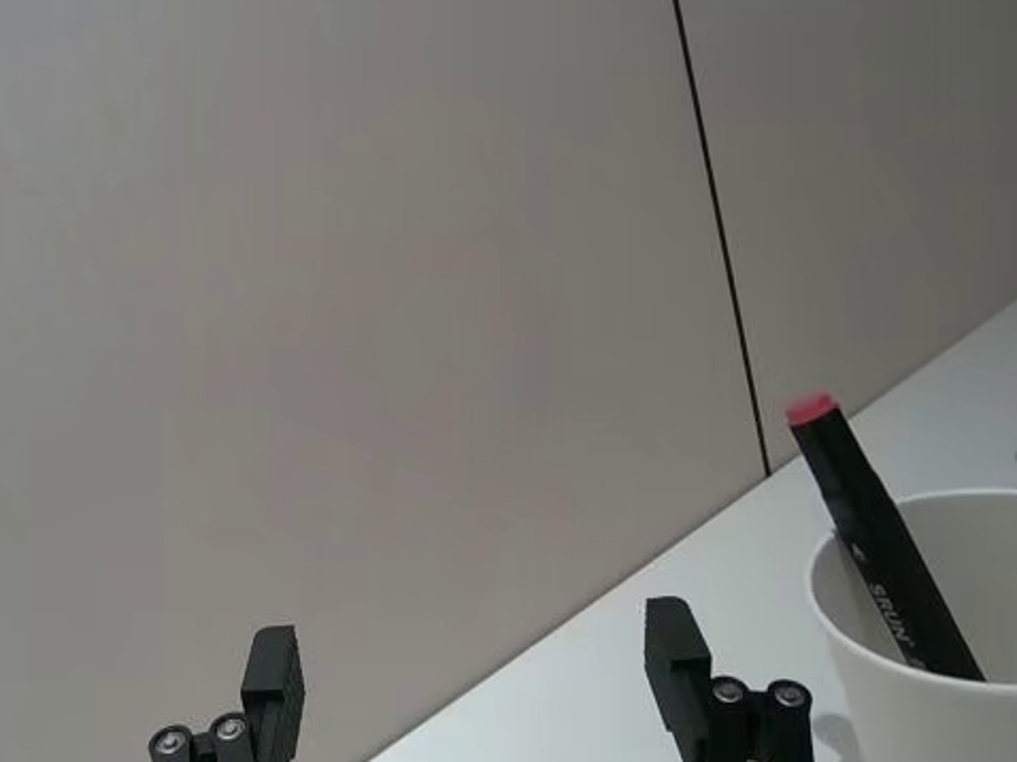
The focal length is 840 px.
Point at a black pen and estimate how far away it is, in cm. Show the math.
Location: (869, 522)
Endpoints: (853, 560), (908, 531)
Apparent size = √((908 - 853)² + (560 - 531)²) = 62 px
True size ≈ 1.7 cm
Depth = focal length × true size / apparent size = 840 × 1.7 / 62 = 23.0 cm
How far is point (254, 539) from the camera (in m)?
0.342
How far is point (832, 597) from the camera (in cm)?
24.8
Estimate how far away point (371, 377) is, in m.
0.362
